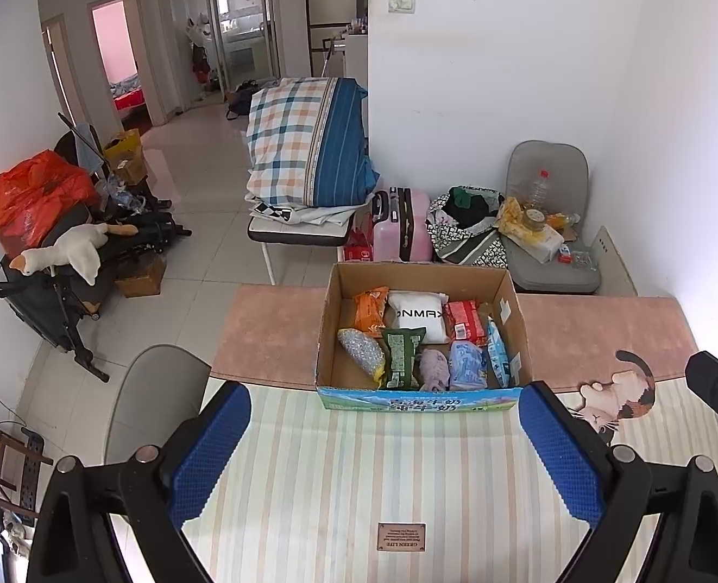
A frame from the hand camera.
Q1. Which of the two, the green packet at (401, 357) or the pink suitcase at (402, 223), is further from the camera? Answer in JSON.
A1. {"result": "pink suitcase"}

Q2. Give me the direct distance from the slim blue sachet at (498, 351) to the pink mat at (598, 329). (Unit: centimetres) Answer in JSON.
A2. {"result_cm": 31.1}

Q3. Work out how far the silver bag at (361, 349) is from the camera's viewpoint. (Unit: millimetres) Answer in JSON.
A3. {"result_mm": 594}

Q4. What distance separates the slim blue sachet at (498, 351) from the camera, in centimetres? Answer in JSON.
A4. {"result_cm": 56.5}

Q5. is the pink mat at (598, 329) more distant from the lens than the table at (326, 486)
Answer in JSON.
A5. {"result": true}

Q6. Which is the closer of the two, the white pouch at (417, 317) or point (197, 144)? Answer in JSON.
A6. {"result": "white pouch at (417, 317)"}

